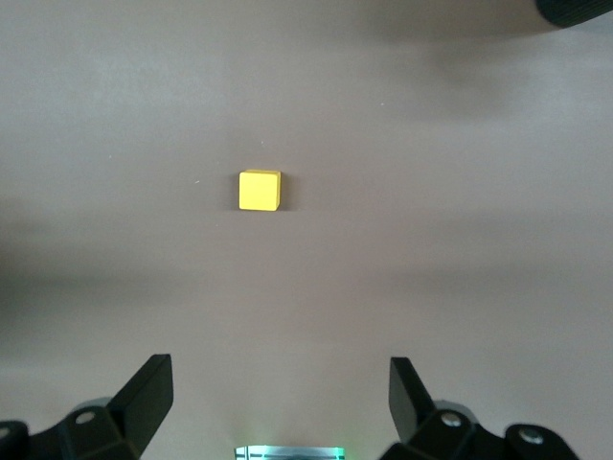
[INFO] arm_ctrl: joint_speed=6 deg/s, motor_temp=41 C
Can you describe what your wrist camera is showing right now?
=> A small yellow block sits on a plain grey surface, with soft shadows around it. Two black gripper fingers reach in from the bottom corners, and a shiny greenish, glassy-looking piece is visible between them at the bottom edge. Part of a dark object pokes into the top right corner.
If I'm looking through this camera, how far away is the point at (274, 288) in meters?
=> Around 0.583 metres
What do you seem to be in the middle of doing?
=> Probably reaching for a block
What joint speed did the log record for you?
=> The log recorded a joint speed of 6 deg/s.
From the viewpoint of this shot, is the block located at (261, 190) under 1.2 metres away? Reply YES or NO.
=> YES
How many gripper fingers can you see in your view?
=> I can see two gripper fingers.
